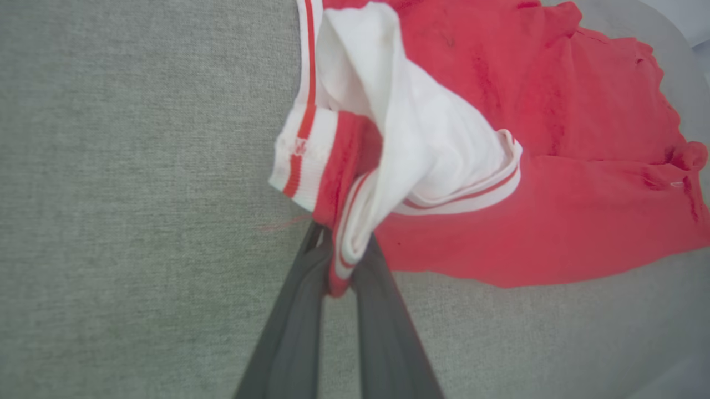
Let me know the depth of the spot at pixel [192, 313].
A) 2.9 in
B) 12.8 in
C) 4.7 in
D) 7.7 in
C
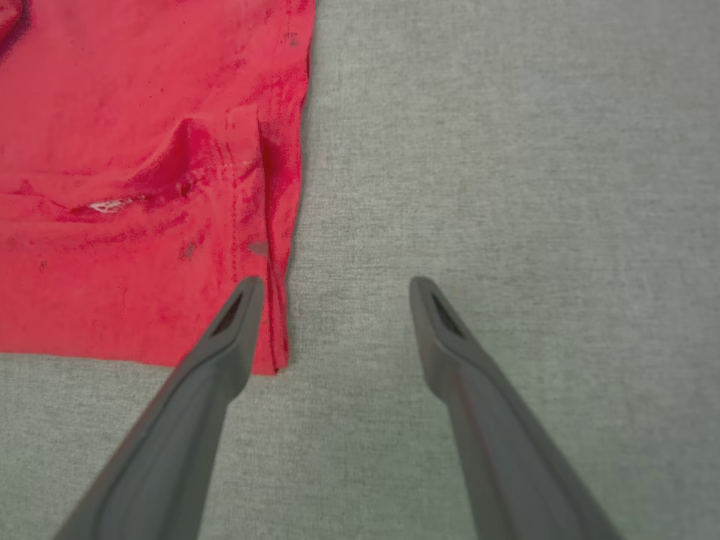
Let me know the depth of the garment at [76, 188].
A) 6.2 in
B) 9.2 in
A
